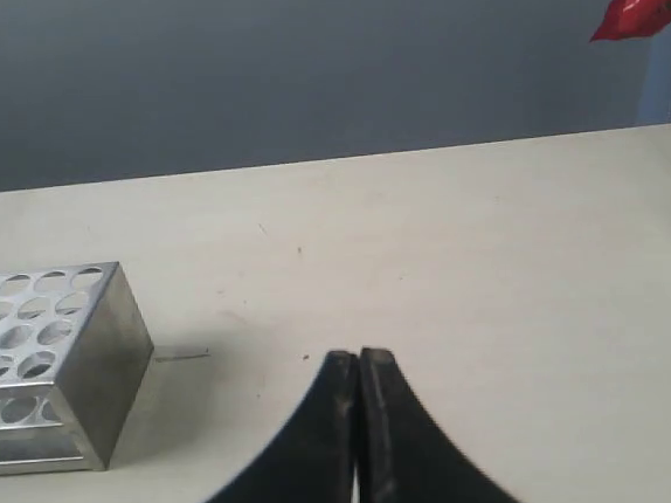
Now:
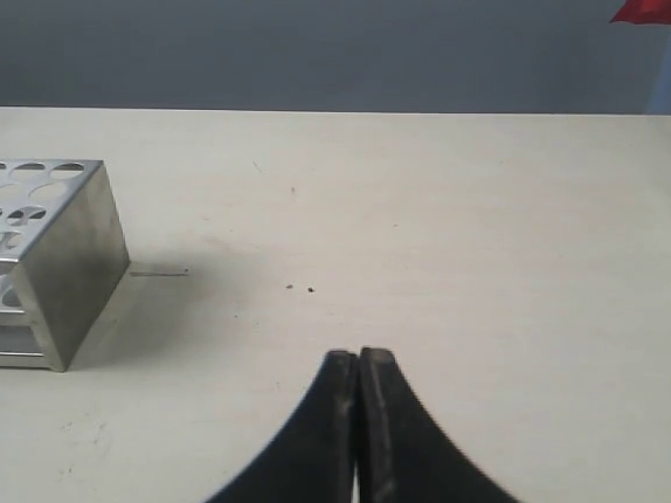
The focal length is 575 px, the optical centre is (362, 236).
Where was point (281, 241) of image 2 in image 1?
[293, 309]
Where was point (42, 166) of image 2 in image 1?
[63, 274]
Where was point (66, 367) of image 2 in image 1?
[105, 466]
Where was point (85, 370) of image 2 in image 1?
[124, 467]
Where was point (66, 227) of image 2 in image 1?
[92, 336]
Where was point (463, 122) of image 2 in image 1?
[456, 158]
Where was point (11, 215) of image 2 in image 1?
[41, 333]
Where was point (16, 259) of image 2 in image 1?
[52, 381]
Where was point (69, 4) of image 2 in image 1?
[65, 75]
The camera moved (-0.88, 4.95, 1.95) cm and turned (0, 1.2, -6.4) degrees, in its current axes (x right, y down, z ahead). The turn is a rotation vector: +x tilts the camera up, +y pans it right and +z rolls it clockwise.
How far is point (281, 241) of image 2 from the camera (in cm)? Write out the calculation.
In image 1: (293, 309)
Lens distortion: small
Corrected for the turn = (293, 309) rotated by (0, -1.2, 6.4) degrees = (273, 300)
Disparity in y = 300 - 241 = 59 px
Pixels from centre = 300 - 236 = 64 px
Depth = (focal length · move down - pixels from centre · move ahead) / disparity = (575 · 4.95 - 64 · 1.95) / 59 = (2846.25 - 124.8) / 59 = 2721.45 / 59 = 46.1 cm
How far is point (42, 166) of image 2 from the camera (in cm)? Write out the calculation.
In image 1: (63, 274)
Lens distortion: small
Corrected for the turn = (63, 274) rotated by (0, -1.2, 6.4) degrees = (45, 240)
Disparity in y = 240 - 166 = 74 px
Pixels from centre = 240 - 236 = 4 px
Depth = (focal length · move down - pixels from centre · move ahead) / disparity = (575 · 4.95 - 4 · 1.95) / 74 = (2846.25 - 7.8) / 74 = 2838.45 / 74 = 38.4 cm
